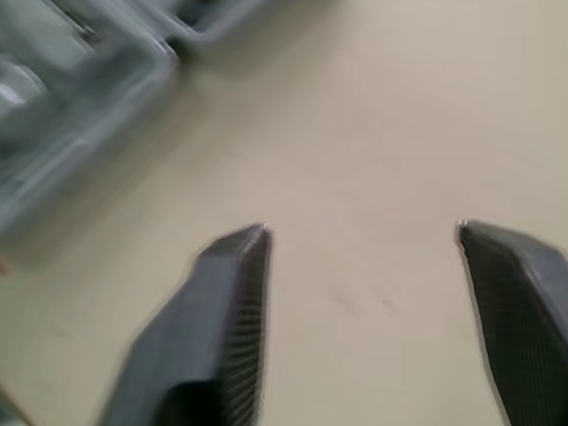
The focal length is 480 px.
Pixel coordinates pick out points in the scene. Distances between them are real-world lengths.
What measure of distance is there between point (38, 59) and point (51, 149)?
0.174 feet

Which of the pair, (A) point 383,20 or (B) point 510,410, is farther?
(A) point 383,20

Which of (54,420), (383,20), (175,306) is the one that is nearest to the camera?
(175,306)

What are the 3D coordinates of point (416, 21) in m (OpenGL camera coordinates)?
(0.068, 0.098, -0.237)

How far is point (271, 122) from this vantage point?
8.96 inches

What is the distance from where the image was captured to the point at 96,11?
0.240 meters

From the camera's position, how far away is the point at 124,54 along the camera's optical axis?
23.5 cm

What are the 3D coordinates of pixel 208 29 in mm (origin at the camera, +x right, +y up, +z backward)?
(-35, 86, -228)

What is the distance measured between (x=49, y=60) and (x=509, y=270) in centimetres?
23.2

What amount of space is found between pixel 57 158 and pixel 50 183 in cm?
1.1

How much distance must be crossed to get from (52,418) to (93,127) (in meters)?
0.122

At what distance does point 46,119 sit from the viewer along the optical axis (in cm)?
23.1

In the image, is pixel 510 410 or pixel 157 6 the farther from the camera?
pixel 157 6

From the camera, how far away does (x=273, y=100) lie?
23.1 cm

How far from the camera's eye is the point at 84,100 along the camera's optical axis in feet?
0.764

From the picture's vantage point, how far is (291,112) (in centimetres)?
22.8

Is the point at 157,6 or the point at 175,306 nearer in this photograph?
the point at 175,306

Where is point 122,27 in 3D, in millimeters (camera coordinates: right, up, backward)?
(-75, 87, -231)

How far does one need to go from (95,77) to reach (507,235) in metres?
0.211

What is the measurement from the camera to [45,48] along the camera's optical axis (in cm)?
23.5

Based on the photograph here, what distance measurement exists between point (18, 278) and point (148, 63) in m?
0.109

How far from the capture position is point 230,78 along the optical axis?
23.7 centimetres

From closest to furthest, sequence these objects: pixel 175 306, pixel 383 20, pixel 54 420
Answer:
pixel 175 306 → pixel 54 420 → pixel 383 20
